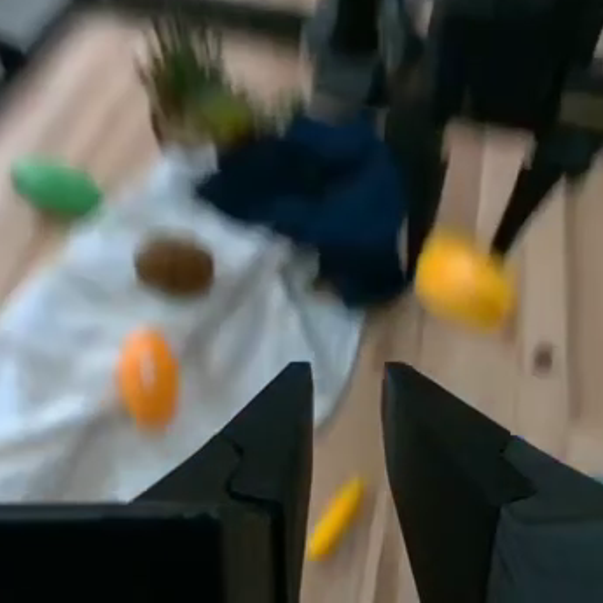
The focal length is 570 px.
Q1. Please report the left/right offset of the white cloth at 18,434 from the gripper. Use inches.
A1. left: 8.4in

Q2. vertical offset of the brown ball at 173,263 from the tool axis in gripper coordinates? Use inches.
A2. down: 3.1in

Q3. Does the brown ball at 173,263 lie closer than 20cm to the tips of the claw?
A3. no

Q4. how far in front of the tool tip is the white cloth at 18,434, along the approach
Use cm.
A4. 24.4cm

